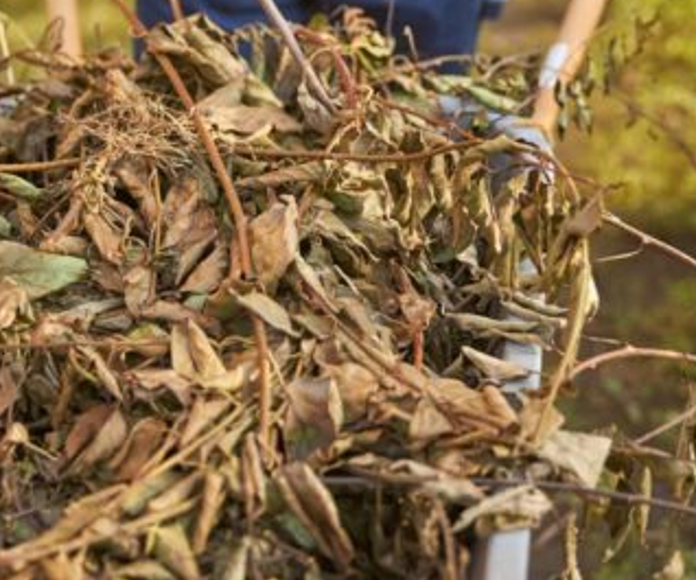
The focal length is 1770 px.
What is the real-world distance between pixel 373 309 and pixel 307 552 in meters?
0.29

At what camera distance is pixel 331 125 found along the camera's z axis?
1.73m

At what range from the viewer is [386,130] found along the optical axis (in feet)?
5.68

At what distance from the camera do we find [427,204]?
1665 mm

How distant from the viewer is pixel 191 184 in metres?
1.65

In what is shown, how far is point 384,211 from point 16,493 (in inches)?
18.5

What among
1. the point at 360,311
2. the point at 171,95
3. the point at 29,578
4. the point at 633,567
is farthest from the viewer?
the point at 633,567

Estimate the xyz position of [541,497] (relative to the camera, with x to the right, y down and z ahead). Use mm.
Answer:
(144, 155, 1342)

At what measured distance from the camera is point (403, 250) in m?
1.64

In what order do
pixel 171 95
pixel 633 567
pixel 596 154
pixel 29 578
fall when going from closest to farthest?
pixel 29 578, pixel 171 95, pixel 633 567, pixel 596 154

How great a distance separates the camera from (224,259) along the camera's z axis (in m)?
1.59

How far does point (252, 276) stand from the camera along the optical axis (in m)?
1.54

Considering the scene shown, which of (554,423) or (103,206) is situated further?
(103,206)

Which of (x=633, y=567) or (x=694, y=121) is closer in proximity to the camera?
(x=633, y=567)

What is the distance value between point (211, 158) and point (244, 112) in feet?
0.43

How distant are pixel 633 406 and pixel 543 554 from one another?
0.41m

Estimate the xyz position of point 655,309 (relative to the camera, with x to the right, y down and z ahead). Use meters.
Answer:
(0.55, 0.03, 3.23)

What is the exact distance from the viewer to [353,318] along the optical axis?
60.4 inches

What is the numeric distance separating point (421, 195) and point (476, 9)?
96 cm

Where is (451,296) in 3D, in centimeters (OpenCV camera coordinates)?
(10, 1, 167)

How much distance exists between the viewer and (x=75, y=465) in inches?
56.0

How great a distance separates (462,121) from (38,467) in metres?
0.73
